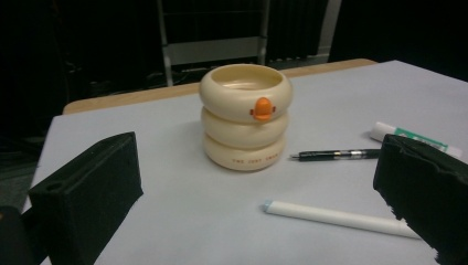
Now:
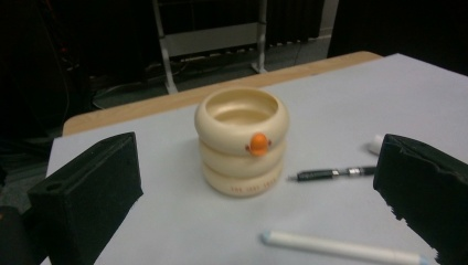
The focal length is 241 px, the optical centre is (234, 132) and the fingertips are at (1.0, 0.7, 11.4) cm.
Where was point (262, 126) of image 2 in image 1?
[266, 91]
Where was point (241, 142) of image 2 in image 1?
[245, 107]
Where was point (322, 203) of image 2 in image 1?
[324, 180]
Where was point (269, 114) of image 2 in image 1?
[274, 84]
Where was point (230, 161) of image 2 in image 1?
[233, 130]
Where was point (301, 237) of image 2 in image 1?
[303, 207]
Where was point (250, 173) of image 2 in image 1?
[252, 144]
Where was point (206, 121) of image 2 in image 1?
[212, 88]
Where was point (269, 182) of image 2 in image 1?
[272, 156]
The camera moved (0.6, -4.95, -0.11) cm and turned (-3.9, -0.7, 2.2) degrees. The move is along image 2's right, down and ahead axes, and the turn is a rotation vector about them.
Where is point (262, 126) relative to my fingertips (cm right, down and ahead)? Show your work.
Match in image 1: (266, 91)
Lens distortion: small
Without the rotation = (266, 91) rotated by (3.9, 0.7, -2.2) degrees = (268, 73)
Disparity in y = 73 - 126 = -53 px
Pixels from centre = 73 - 132 = -59 px
Depth = (focal length * move down - pixels from centre * move ahead) / disparity = (241 * (-4.95) - (-59) * (-0.11)) / (-53) = (-1192.95 - 6.49) / (-53) = -1199.44 / (-53) = 22.6 cm
Right of the camera = (x - centre x) * depth / focal length = (262 - 234) * 22.6 / 241 = 2.6 cm
Down from the camera = (y - centre y) * depth / focal length = (126 - 132) * 22.6 / 241 = -0.6 cm
From the fingertips = (right, down, depth) - fingertips = (2.6, -0.6, 22.6) - (1.0, 0.7, 11.4) = (1.6, -1.3, 11.2) cm
Between the fingers? no
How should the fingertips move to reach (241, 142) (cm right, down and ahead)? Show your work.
Match in image 1: (245, 107)
Lens distortion: small
Without the rotation = (245, 107) rotated by (3.9, 0.7, -2.2) degrees = (247, 90)
Disparity in y = 90 - 142 = -52 px
Pixels from centre = 90 - 132 = -42 px
Depth = (focal length * move down - pixels from centre * move ahead) / disparity = (241 * (-4.95) - (-42) * (-0.11)) / (-52) = (-1192.95 - 4.62) / (-52) = -1197.57 / (-52) = 23.0 cm
Right of the camera = (x - centre x) * depth / focal length = (241 - 234) * 23.0 / 241 = 0.7 cm
Down from the camera = (y - centre y) * depth / focal length = (142 - 132) * 23.0 / 241 = 1.0 cm
From the fingertips = (right, down, depth) - fingertips = (0.7, 1.0, 23.0) - (1.0, 0.7, 11.4) = (-0.3, 0.3, 11.6) cm
Between the fingers? no
